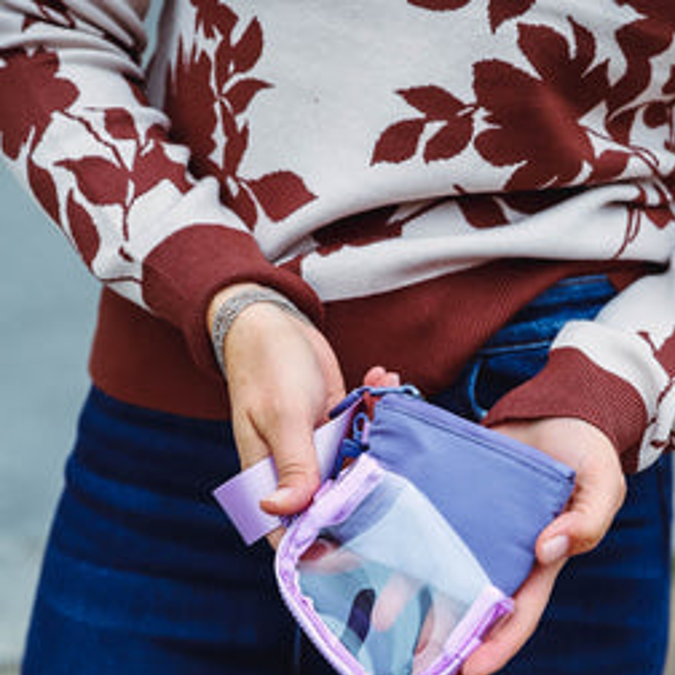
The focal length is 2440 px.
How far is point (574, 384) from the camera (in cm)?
114.2
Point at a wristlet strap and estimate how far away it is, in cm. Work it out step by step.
Position in the image: (266, 478)
Edge pixels: (231, 520), (411, 387)
Size in the image = √((411 - 231)² + (520 - 387)²) = 224 px
Real size ≈ 10.3 cm
Depth = focal length × real size / size in the image = 2440 × 10.3 / 224 = 112.2 cm
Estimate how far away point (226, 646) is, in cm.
122.4
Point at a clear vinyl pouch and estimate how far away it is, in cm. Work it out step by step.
Position in the image: (405, 539)
Edge pixels: (320, 649), (488, 429)
Size in the image = √((488 - 320)² + (649 - 429)²) = 277 px
Real size ≈ 12.7 cm
Depth = focal length × real size / size in the image = 2440 × 12.7 / 277 = 111.9 cm
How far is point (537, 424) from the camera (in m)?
1.149
